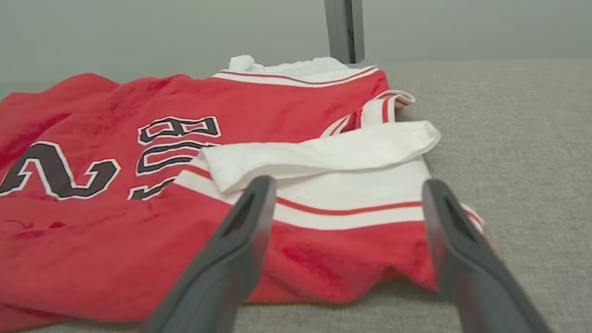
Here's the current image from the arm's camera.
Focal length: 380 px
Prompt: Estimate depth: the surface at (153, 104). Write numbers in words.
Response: Thirty-two centimetres.

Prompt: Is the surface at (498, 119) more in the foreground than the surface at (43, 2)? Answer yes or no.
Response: Yes.

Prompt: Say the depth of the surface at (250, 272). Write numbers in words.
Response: Nine centimetres.

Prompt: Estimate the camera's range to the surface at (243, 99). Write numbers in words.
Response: Thirty-one centimetres.

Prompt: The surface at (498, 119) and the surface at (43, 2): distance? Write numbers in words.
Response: Eighty-six centimetres.

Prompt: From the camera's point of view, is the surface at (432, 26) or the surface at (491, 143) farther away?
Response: The surface at (432, 26).

